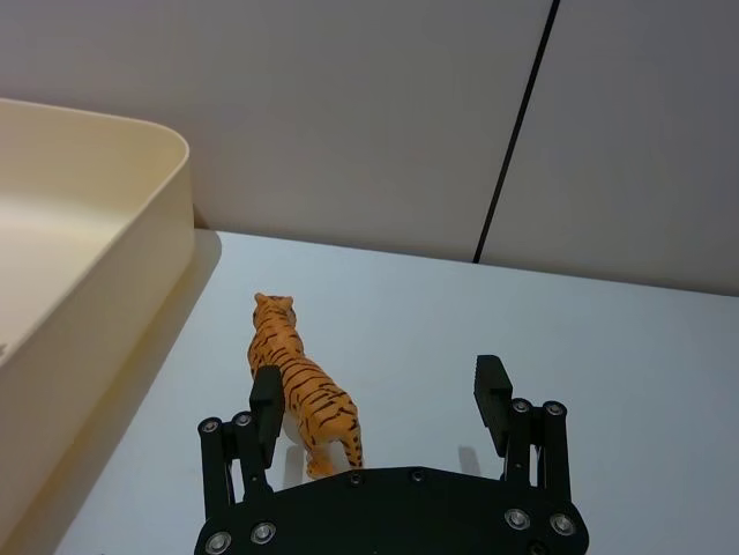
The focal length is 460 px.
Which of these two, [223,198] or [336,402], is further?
[223,198]

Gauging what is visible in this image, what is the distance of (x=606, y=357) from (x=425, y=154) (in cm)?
17.8

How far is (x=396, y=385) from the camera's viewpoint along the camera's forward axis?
0.263 metres

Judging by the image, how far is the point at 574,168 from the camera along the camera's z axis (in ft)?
0.956

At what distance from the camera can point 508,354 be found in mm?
291

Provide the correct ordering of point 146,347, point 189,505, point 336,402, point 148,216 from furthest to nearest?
point 146,347
point 148,216
point 189,505
point 336,402

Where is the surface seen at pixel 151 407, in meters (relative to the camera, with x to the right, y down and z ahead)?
(-0.111, 0.067, 0.232)

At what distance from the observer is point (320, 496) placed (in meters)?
0.110

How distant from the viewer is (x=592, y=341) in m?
0.305

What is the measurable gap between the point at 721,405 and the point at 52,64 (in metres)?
0.459

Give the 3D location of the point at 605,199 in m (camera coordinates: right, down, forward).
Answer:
(0.159, -0.053, 0.303)

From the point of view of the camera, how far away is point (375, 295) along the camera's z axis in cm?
31.3

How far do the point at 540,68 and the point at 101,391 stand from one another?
0.938 ft

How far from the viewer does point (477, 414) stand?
255 millimetres

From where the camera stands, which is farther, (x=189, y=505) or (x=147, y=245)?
(x=147, y=245)

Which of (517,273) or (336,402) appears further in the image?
(517,273)

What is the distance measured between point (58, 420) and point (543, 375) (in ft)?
0.837

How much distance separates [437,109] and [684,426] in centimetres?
23.5

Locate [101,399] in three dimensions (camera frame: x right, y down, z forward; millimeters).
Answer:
(-137, 62, 231)

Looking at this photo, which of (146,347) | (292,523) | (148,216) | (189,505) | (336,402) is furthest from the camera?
(146,347)

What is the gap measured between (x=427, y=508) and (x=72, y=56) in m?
0.319

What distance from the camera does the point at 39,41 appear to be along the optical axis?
0.888ft

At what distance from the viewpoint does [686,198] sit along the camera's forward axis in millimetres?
297
